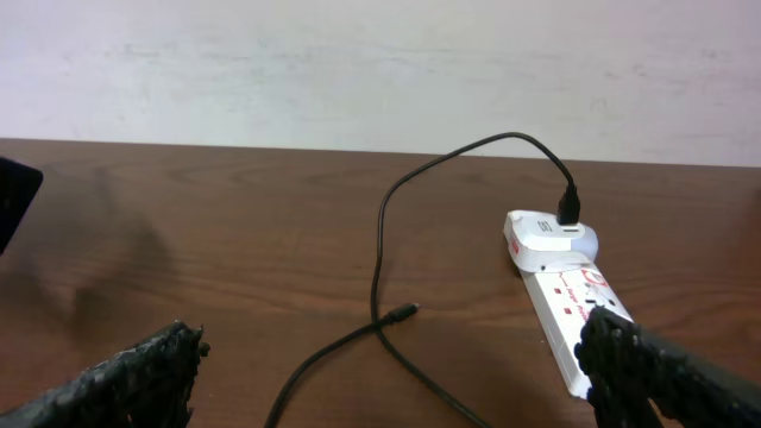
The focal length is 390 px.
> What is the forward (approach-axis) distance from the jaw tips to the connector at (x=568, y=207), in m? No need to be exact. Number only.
0.23
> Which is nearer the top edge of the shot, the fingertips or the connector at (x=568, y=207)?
the connector at (x=568, y=207)
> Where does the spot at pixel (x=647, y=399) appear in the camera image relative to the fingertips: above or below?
below
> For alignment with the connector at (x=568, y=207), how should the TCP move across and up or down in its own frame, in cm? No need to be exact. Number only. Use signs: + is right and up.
16, -6
